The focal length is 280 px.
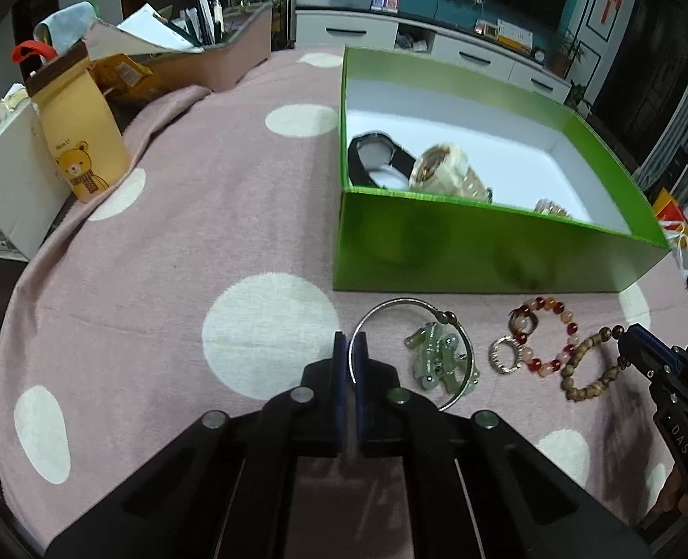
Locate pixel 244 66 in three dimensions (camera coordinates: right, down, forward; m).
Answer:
(-0.135, -0.282, 0.281)

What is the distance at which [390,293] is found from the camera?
155 millimetres

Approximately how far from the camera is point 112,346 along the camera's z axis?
120 mm

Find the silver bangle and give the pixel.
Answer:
[394, 303]

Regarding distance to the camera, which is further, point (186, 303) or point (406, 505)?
point (186, 303)

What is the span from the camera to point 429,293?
156mm

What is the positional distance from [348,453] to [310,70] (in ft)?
1.38

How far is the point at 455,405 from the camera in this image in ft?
0.41

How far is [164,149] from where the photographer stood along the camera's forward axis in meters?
0.21

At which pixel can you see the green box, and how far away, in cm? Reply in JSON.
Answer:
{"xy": [464, 247], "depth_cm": 11.6}

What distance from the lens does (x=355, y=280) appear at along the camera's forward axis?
141mm

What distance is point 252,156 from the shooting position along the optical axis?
0.671 feet

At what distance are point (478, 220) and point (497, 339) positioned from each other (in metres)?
0.08

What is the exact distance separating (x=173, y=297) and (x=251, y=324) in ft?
0.17

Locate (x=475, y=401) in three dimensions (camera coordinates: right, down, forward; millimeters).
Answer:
(68, 65, 127)

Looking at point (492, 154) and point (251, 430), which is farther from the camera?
point (492, 154)

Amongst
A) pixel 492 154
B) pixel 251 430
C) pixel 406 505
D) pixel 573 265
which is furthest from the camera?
pixel 492 154

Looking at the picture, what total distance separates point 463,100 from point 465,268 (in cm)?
20.7

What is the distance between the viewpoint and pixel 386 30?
3.781ft
